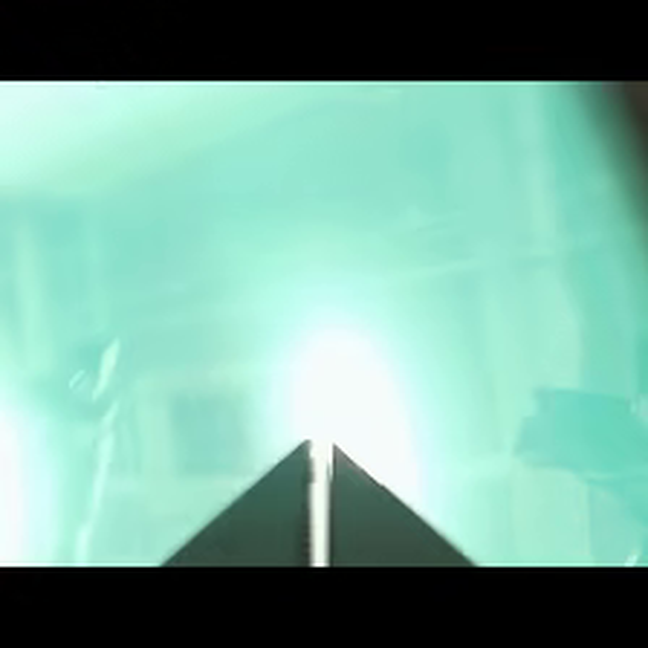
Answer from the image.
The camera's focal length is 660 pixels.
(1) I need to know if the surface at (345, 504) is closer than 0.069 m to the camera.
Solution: No.
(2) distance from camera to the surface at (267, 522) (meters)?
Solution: Looks like 0.116 m.
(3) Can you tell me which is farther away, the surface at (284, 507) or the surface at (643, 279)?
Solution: The surface at (643, 279) is the more distant one.
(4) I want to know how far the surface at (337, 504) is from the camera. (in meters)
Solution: Somewhere near 0.126 m.
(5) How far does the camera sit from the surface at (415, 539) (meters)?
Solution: I'd estimate 0.109 m.
